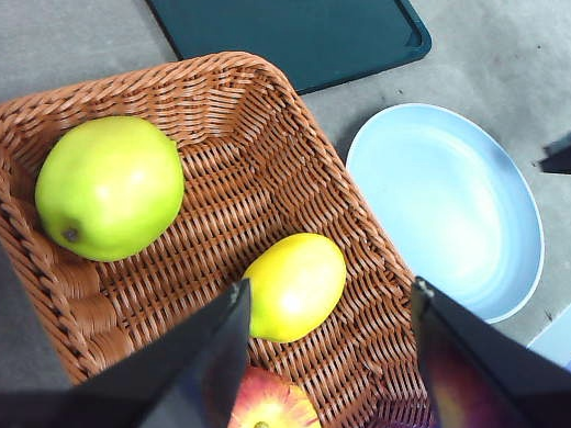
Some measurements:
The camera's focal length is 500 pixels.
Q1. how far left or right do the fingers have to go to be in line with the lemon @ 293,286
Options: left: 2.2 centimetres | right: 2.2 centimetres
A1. left: 2.2 centimetres

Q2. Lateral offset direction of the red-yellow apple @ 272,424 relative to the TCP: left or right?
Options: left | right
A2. left

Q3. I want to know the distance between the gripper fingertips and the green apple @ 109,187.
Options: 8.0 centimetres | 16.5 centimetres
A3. 16.5 centimetres

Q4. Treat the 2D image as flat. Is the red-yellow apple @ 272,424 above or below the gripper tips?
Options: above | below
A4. below

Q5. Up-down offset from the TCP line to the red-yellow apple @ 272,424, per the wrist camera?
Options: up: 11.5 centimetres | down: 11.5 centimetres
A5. down: 11.5 centimetres

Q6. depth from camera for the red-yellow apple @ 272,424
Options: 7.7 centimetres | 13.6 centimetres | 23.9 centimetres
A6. 23.9 centimetres

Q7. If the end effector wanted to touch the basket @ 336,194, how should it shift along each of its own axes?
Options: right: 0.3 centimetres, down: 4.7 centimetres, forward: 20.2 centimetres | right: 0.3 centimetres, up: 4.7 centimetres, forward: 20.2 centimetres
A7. right: 0.3 centimetres, down: 4.7 centimetres, forward: 20.2 centimetres

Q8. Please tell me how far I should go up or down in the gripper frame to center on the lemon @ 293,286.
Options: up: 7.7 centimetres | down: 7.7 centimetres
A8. down: 7.7 centimetres

